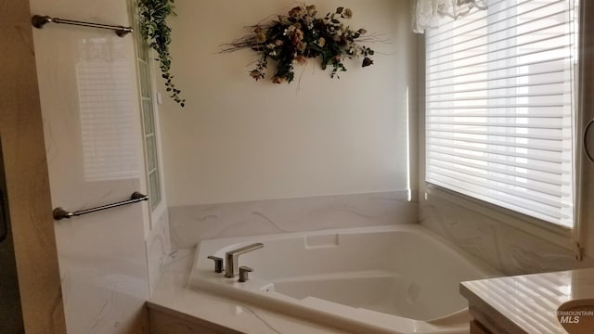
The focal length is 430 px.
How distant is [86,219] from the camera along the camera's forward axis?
1.54 metres

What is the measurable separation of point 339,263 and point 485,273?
0.89m

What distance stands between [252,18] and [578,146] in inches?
70.3

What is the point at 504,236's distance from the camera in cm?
193

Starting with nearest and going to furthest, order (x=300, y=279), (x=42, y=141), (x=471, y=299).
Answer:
(x=471, y=299), (x=42, y=141), (x=300, y=279)

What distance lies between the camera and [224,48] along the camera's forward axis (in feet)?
8.20

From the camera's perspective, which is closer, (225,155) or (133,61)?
(133,61)

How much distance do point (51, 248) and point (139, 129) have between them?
685mm

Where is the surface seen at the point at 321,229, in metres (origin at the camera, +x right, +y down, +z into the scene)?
(0.16, 0.40, 2.71)

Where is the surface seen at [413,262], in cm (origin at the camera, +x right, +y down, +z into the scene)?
(69, 57, 254)

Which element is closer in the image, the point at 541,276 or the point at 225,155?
the point at 541,276

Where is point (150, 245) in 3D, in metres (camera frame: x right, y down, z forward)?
(-0.69, 0.37, 2.02)

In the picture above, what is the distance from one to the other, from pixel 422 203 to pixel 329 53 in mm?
1107

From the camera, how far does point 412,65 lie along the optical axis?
269 centimetres

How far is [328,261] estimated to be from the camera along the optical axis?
8.54 ft

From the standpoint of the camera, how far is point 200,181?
258cm

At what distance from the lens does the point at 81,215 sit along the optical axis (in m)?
1.51

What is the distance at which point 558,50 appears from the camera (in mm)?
1560

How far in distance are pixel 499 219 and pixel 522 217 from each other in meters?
0.15

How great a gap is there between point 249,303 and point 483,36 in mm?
1617

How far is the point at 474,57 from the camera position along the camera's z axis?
2.09m

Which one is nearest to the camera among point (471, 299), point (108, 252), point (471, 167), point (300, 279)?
point (471, 299)

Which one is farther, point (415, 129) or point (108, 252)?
point (415, 129)
